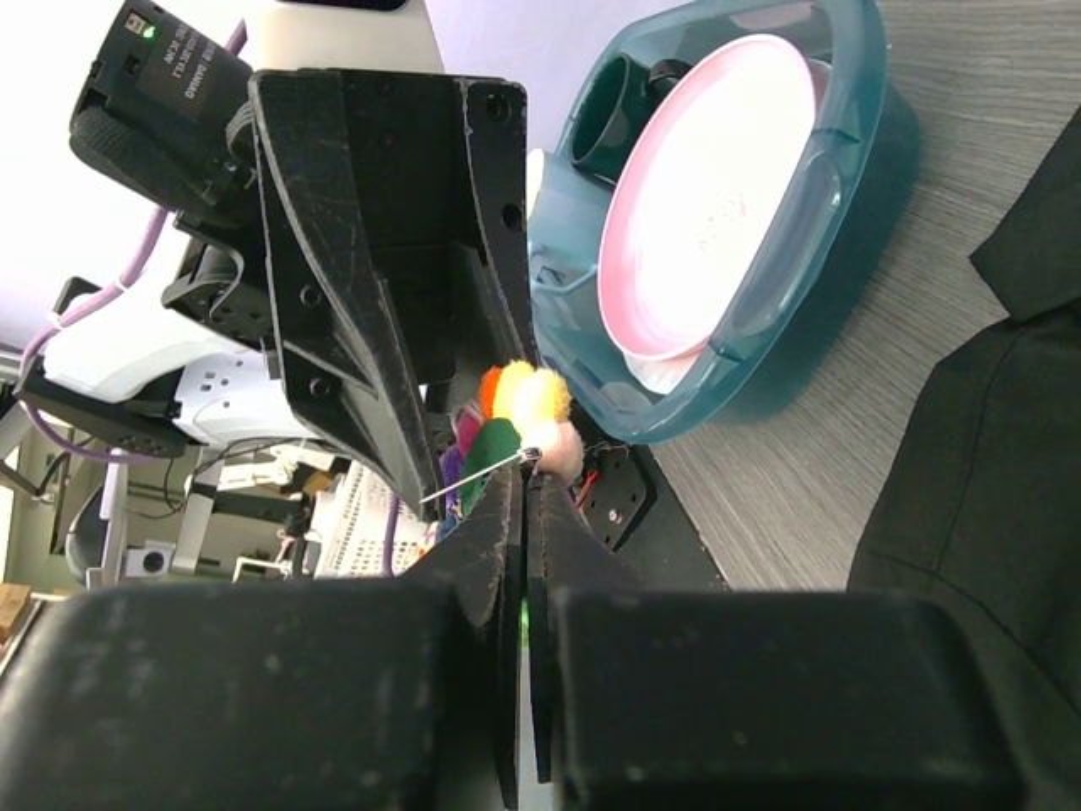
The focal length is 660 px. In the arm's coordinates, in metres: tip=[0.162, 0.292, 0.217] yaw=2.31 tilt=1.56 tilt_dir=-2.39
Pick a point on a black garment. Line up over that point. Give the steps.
Black garment: at (973, 527)
Going straight down, the gripper lands at: (1045, 633)
Offset right in the picture ≈ -0.007 m
Offset up in the picture ≈ 0.043 m
Picture right, in the arm's axes = (cos(yaw), sin(yaw)) = (cos(2.31), sin(2.31)) = (-0.674, 0.739)
Picture up, in the arm's axes = (-sin(yaw), cos(yaw)) = (-0.739, -0.674)
Move = offset right * picture right + offset up * picture up = -0.007 * (-0.674, 0.739) + 0.043 * (-0.739, -0.674) = (-0.027, -0.034) m
Target = tip + move = (0.162, 0.292) + (-0.027, -0.034) = (0.135, 0.258) m
Length of the move = sqrt((-0.027)^2 + (-0.034)^2) = 0.043 m
Already lined up (within 0.02 m)? 0.043 >= 0.02, so no
